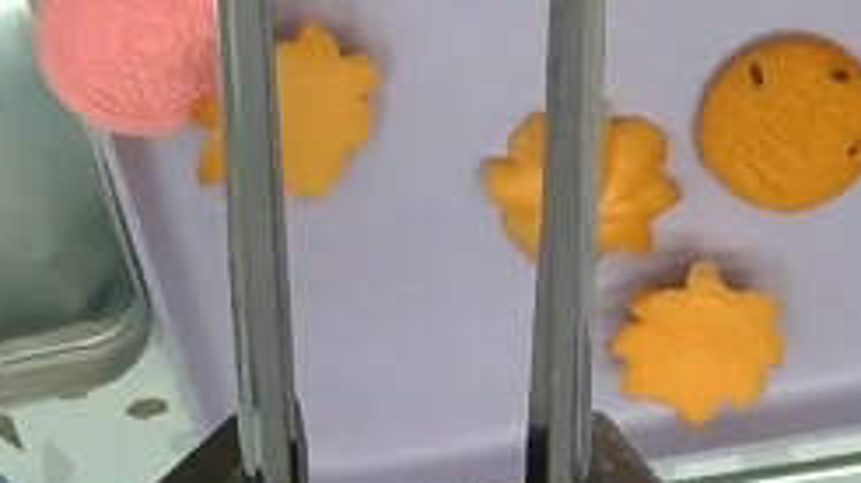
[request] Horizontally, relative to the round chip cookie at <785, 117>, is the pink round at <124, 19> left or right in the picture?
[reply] left
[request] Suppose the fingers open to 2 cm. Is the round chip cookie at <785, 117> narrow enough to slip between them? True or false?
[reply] False.
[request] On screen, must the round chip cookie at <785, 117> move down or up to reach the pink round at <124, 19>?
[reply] up
